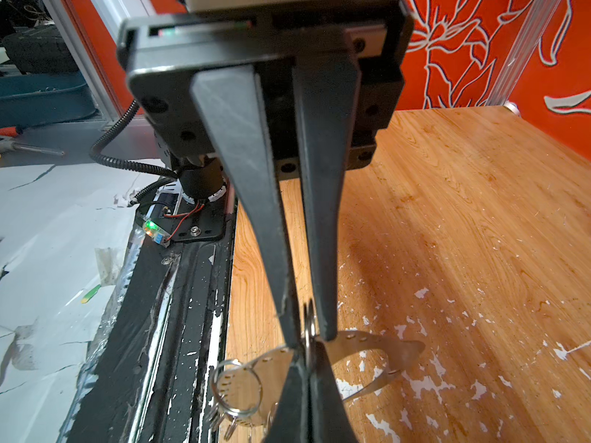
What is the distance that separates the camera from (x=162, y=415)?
226mm

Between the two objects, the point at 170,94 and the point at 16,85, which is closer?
the point at 170,94

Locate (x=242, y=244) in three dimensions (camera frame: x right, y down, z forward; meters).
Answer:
(-0.073, 0.029, 0.351)

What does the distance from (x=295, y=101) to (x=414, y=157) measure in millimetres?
494

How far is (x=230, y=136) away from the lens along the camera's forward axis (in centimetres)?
7.3

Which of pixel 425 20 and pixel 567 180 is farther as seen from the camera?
pixel 425 20

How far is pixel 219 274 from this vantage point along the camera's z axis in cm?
32.2

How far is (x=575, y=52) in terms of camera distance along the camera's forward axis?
0.51 m

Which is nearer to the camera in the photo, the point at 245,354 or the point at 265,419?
the point at 265,419

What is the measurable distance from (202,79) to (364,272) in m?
0.29

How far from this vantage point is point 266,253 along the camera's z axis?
0.07m

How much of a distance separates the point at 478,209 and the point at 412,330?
0.818 feet

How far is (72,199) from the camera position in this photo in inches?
16.52

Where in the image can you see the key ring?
(258,385)

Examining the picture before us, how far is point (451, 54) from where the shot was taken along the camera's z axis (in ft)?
2.02

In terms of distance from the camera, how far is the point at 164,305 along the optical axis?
0.29m

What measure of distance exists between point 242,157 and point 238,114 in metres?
0.01

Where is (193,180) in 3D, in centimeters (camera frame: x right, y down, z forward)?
(-14.9, -5.7, 37.5)
